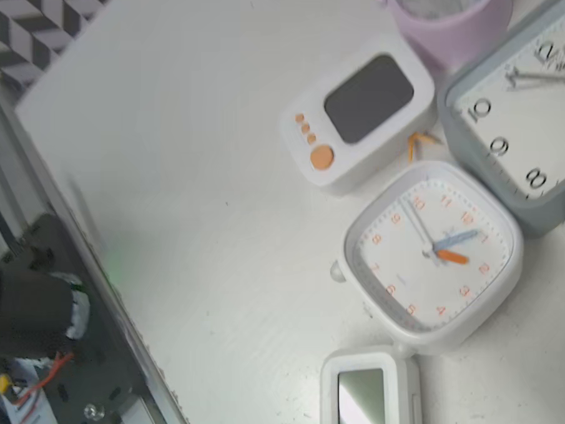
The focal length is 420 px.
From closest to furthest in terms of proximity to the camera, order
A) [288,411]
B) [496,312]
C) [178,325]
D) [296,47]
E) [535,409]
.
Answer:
[535,409] → [496,312] → [288,411] → [178,325] → [296,47]

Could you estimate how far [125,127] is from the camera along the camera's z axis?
445 millimetres

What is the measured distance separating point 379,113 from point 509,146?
0.09m

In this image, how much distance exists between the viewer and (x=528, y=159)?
21.6cm

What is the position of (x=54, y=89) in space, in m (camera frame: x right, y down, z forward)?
(-0.226, -0.112, 0.514)

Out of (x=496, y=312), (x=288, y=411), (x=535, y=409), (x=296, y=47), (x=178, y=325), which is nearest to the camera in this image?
(x=535, y=409)

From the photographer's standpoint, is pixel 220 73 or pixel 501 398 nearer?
pixel 501 398

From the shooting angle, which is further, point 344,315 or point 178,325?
point 178,325

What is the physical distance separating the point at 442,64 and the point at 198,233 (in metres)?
0.22

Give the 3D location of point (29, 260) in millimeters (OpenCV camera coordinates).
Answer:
(-205, 42, 400)

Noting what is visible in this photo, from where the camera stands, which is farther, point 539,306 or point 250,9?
point 250,9

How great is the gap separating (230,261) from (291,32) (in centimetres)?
19.6

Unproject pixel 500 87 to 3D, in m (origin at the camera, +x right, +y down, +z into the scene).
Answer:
(0.131, -0.070, 0.242)

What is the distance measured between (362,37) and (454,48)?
0.09 m

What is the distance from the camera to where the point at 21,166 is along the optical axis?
0.49 metres

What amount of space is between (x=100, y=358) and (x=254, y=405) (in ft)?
0.42

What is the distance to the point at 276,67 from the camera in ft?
1.26

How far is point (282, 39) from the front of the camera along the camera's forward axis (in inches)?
15.53

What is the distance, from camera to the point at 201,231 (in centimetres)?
35.4

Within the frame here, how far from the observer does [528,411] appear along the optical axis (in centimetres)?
19.7

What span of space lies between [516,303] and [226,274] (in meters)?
0.21

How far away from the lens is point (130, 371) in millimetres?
324

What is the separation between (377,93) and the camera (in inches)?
11.55
